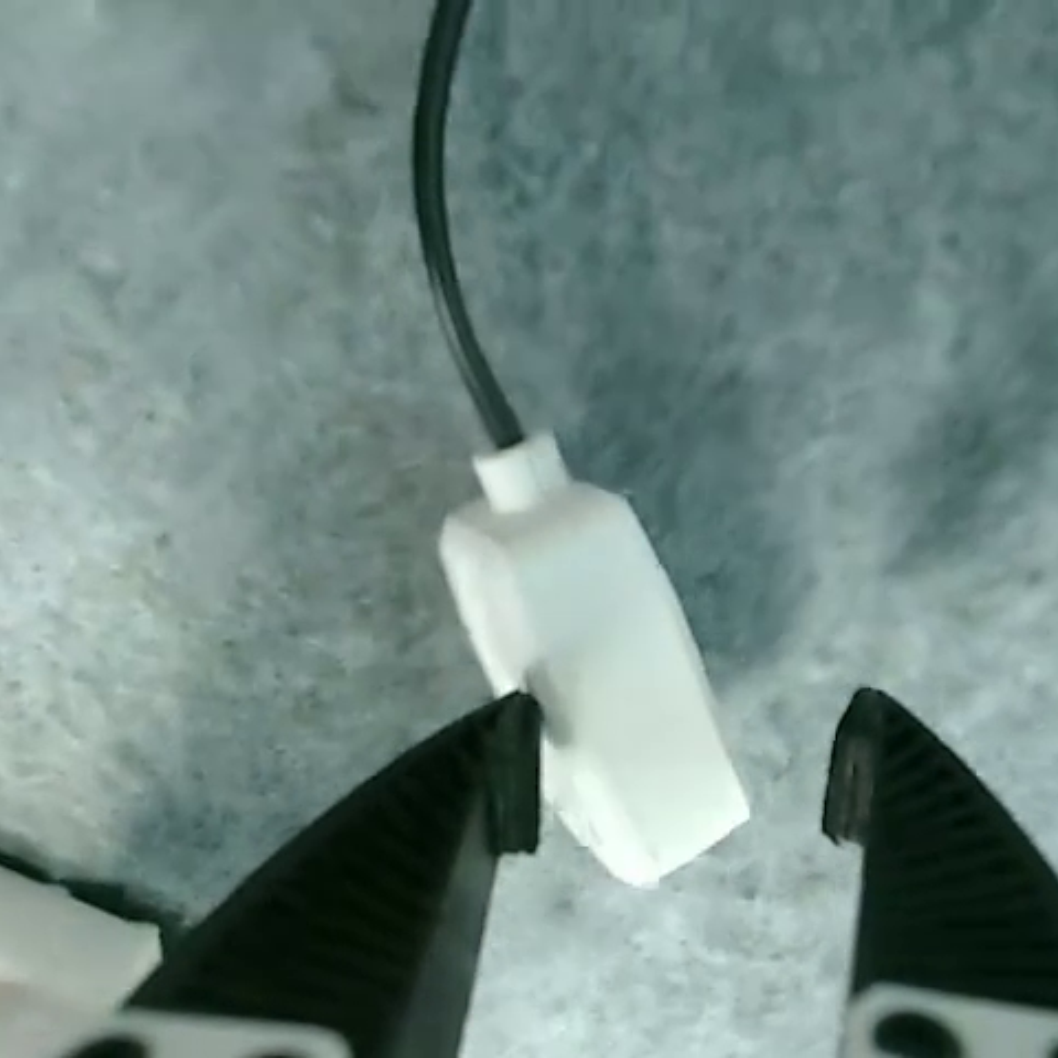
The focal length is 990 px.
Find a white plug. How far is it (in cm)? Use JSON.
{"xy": [589, 660], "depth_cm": 11.4}
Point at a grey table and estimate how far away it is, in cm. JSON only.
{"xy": [1030, 333], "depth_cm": 12.7}
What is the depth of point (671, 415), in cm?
13.1
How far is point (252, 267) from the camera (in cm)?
12.3
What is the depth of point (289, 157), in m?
0.118
